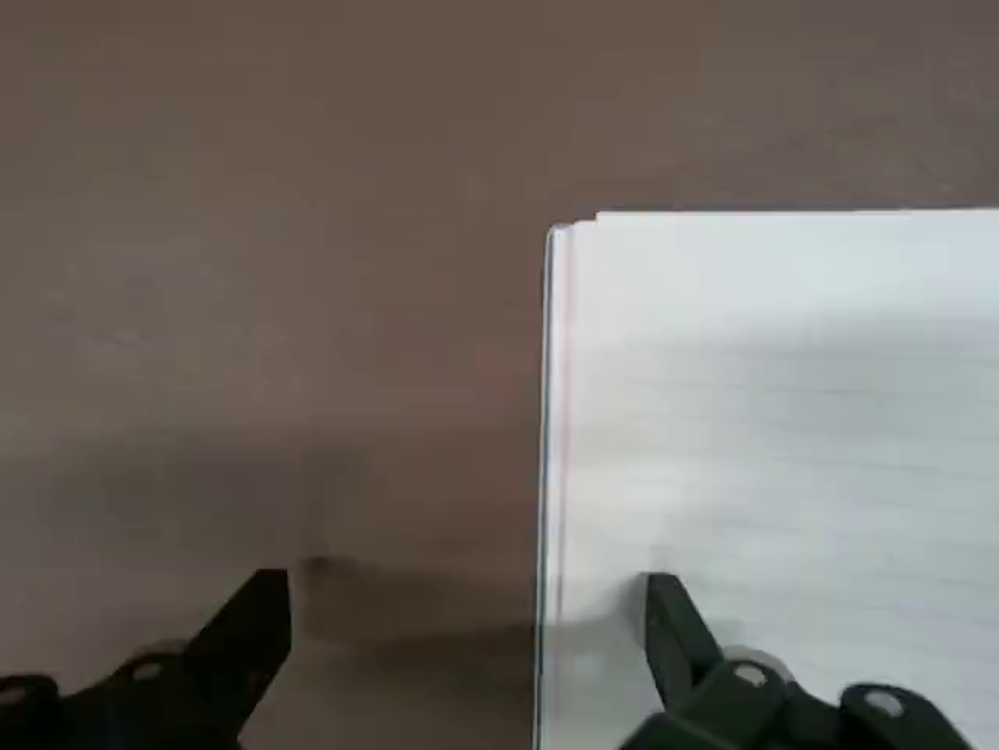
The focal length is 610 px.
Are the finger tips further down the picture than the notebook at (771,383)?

yes

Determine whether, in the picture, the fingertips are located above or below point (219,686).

above

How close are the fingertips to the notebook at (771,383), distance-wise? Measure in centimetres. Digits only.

8.8

